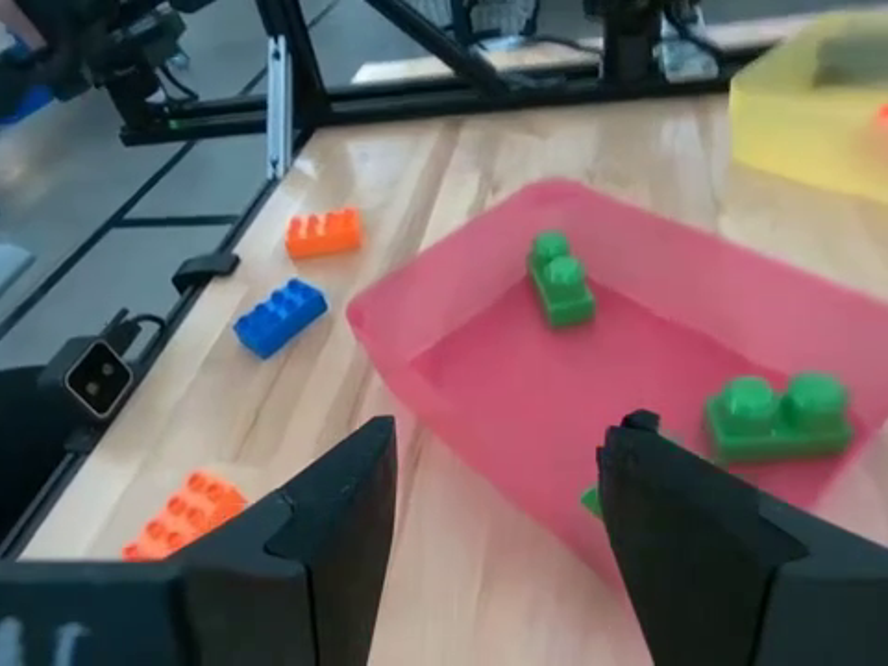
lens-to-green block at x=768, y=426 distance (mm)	293
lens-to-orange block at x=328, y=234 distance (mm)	519
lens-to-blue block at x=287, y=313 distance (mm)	446
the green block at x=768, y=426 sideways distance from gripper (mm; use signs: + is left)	-153
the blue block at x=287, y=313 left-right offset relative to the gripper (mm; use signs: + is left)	+122
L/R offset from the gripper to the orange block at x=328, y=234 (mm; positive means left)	+105
